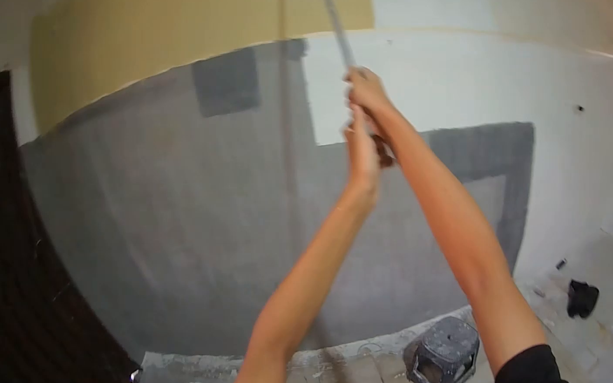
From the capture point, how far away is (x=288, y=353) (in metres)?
0.329

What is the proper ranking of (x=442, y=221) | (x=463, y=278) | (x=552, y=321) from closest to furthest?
1. (x=463, y=278)
2. (x=442, y=221)
3. (x=552, y=321)

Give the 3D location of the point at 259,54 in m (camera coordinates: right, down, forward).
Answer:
(-0.209, -0.556, 0.992)

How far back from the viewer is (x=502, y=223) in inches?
55.50

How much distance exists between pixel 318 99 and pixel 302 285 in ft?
2.994

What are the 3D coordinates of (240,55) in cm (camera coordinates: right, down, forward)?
(-28.7, -55.3, 98.2)

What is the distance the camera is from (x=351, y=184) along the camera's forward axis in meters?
0.362

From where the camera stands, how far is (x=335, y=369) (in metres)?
1.498

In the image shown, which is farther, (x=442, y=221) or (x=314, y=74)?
(x=314, y=74)

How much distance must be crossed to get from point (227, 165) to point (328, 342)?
1.368 meters

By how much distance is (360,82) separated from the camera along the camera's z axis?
1.338 ft

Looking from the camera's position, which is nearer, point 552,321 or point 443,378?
point 443,378

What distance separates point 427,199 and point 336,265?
0.155m

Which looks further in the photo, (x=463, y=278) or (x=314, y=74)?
(x=314, y=74)

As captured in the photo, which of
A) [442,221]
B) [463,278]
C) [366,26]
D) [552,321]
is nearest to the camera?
[463,278]

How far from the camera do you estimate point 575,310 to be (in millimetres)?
1133

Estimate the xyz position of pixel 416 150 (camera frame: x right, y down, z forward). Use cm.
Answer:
(14.7, -5.4, 33.6)

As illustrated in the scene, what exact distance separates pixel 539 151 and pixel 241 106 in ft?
5.641

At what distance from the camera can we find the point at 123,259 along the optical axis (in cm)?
129.5

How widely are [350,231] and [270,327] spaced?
17.4 centimetres

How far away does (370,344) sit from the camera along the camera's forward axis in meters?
1.653

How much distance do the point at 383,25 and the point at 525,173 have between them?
1244mm

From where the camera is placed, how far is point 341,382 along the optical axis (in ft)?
4.605
